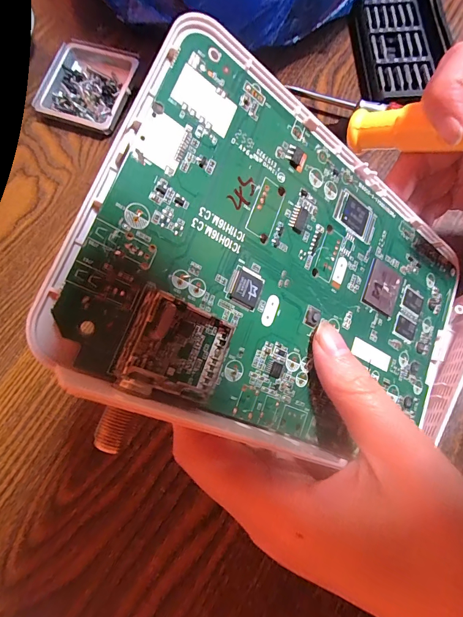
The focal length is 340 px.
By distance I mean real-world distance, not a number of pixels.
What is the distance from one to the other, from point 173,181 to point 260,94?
47 millimetres

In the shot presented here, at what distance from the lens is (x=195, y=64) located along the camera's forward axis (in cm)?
10.4

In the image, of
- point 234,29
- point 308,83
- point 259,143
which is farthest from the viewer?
point 308,83

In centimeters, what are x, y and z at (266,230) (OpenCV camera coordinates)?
(1.2, -2.7, 11.8)

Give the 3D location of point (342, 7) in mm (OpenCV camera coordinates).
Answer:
(87, -236, 268)

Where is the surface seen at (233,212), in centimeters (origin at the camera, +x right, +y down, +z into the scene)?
(0.0, -3.1, 11.1)

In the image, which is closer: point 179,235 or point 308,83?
point 179,235

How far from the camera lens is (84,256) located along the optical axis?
89 millimetres

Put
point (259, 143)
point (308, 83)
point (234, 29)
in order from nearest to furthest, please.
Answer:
point (259, 143), point (234, 29), point (308, 83)

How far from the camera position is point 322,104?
270mm

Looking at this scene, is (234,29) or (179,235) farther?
(234,29)

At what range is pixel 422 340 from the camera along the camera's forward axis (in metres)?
0.16

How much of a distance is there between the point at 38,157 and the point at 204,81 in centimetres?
22.1

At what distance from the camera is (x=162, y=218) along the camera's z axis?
100mm

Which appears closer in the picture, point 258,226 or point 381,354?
point 258,226

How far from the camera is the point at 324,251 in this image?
0.13 m

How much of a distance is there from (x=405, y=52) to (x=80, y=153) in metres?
0.27

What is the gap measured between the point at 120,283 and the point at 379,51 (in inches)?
12.05

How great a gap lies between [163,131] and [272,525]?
0.12 m

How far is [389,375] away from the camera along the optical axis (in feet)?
0.50

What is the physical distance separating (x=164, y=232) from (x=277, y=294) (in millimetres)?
45

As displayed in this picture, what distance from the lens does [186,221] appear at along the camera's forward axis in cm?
10.3

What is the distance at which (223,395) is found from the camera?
11.1cm
